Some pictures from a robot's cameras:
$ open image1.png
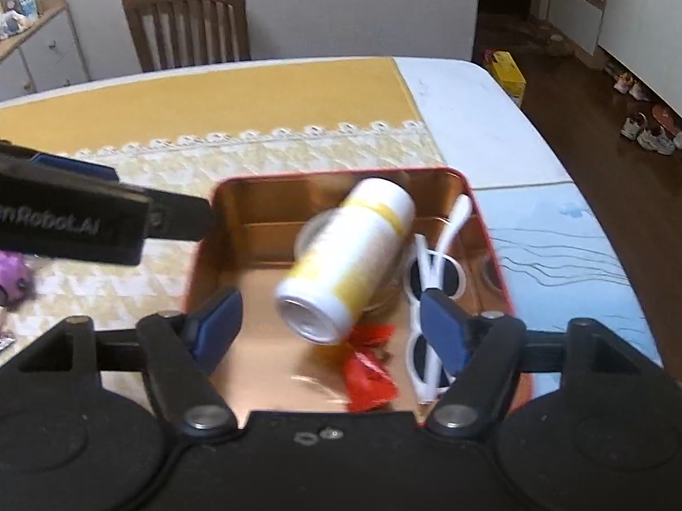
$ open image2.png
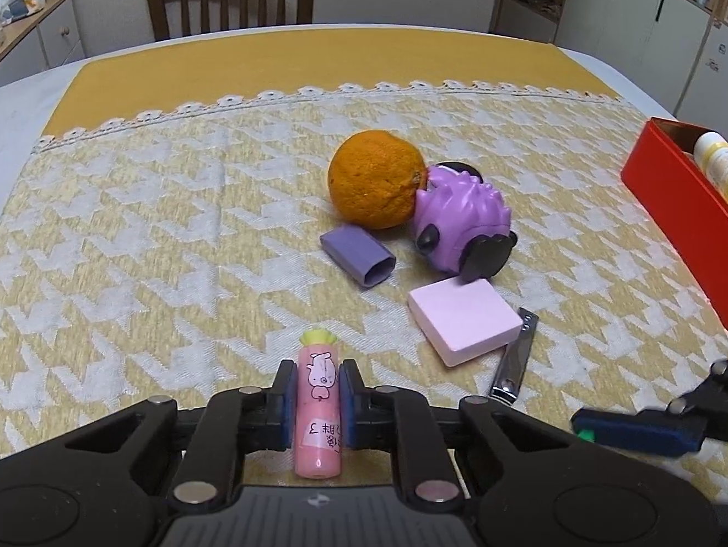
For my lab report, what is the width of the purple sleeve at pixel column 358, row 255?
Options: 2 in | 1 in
1 in
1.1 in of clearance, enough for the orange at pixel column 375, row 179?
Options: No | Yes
No
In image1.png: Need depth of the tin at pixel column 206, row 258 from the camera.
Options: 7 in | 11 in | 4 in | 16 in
11 in
